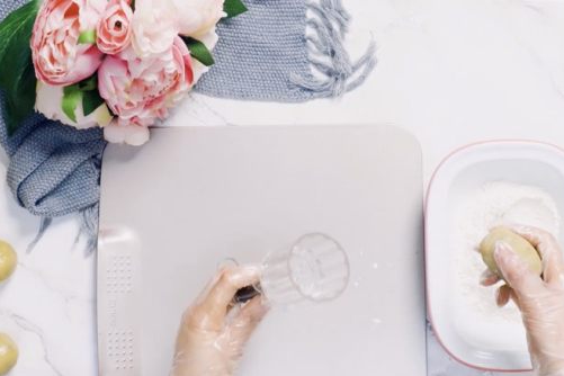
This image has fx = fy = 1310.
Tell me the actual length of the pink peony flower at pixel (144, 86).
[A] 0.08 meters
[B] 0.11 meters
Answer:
B
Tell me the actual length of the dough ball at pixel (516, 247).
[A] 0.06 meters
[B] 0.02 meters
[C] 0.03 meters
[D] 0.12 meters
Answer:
A
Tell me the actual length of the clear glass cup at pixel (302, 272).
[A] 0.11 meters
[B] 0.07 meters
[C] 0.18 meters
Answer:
A
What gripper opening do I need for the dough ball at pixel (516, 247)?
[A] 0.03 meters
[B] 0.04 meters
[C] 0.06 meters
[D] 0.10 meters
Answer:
B
